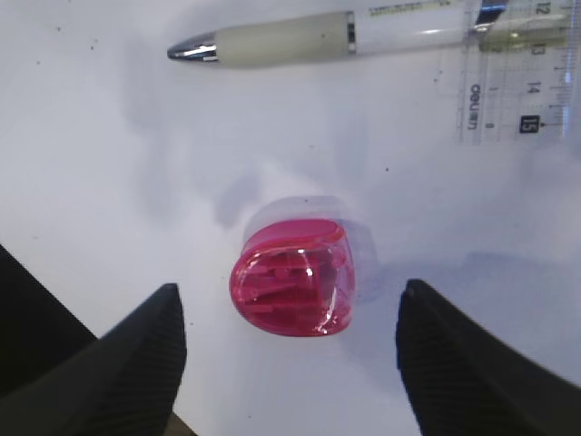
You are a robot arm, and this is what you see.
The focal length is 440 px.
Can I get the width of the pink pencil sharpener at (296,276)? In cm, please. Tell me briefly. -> Best guess: 4.1 cm.
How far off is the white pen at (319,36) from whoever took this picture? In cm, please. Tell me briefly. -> The white pen at (319,36) sits about 12.7 cm away.
